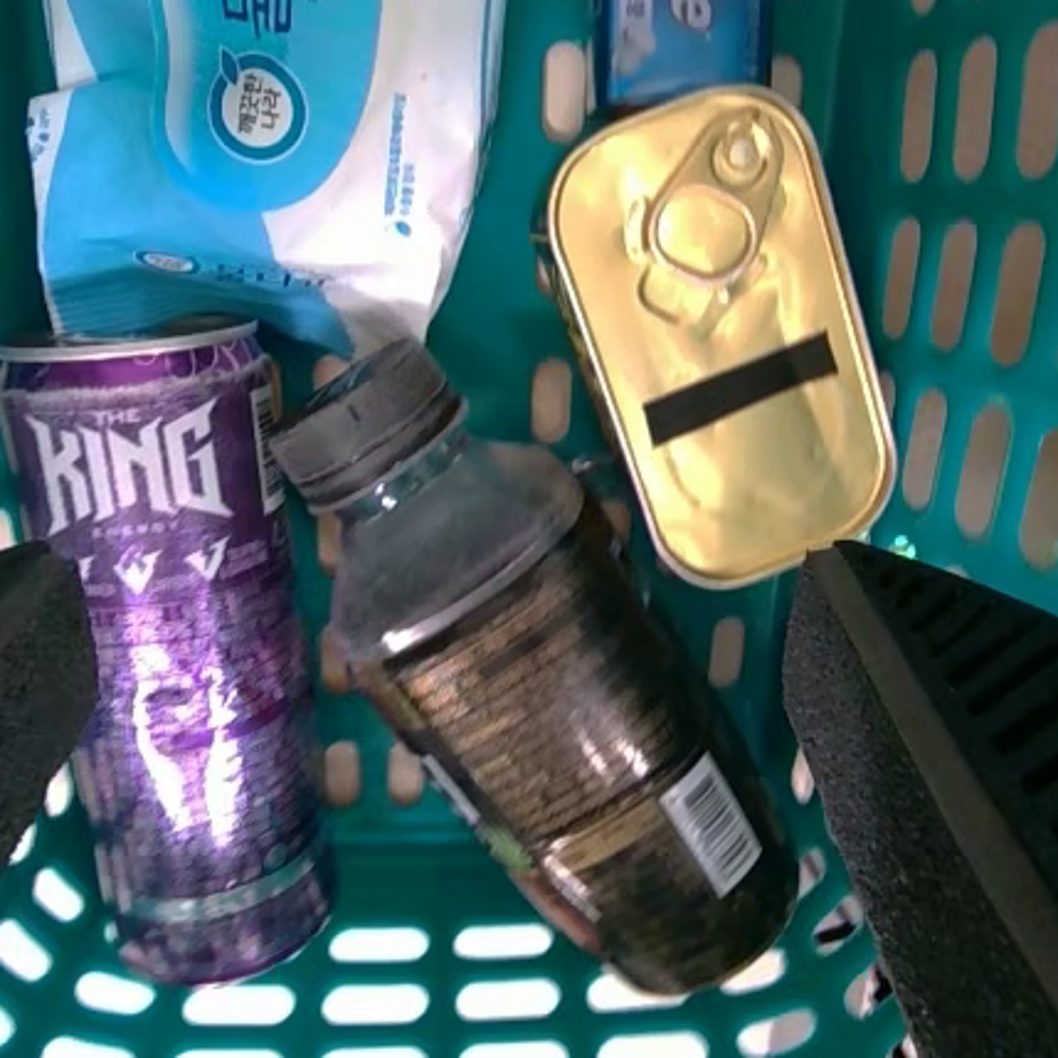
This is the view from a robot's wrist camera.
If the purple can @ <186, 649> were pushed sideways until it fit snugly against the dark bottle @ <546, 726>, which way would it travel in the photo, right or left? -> right
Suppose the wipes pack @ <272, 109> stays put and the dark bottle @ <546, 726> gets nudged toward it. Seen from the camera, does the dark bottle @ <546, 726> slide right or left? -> left
